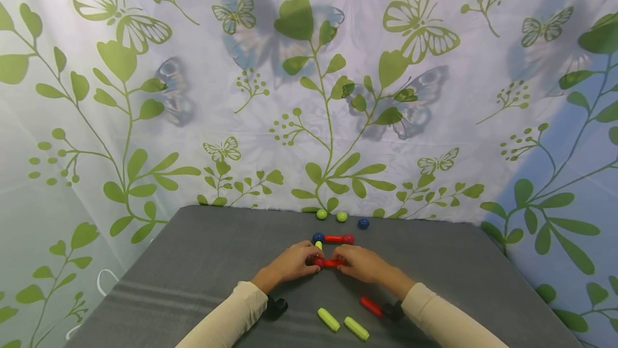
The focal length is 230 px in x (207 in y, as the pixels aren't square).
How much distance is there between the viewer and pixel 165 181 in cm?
69.9

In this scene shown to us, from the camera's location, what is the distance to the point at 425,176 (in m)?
0.663

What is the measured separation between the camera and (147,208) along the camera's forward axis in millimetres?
686

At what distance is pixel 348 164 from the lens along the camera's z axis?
650mm

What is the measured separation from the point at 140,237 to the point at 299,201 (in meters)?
0.483

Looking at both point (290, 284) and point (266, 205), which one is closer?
point (290, 284)

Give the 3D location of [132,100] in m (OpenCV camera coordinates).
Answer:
(-0.405, -0.195, 0.533)

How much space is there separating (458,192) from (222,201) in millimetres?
768

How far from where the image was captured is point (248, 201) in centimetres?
76.9

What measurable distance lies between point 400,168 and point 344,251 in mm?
305

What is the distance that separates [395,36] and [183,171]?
2.276 ft

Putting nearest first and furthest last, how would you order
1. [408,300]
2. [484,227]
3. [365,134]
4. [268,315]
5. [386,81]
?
[408,300], [268,315], [386,81], [365,134], [484,227]

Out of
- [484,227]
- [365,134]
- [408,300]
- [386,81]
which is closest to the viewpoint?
[408,300]

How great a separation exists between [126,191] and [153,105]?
269 mm

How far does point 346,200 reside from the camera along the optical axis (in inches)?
29.07

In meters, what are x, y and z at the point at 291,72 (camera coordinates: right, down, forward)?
(-0.031, -0.266, 0.529)

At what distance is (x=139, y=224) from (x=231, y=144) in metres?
0.376

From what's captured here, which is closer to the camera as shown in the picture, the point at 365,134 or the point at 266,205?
the point at 365,134

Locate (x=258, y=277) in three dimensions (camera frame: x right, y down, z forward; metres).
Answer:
(-0.097, 0.236, 0.472)

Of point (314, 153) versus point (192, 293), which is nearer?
point (192, 293)

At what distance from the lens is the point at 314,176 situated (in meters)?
0.692

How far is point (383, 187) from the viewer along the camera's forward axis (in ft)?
2.260

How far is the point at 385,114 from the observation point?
56.9cm
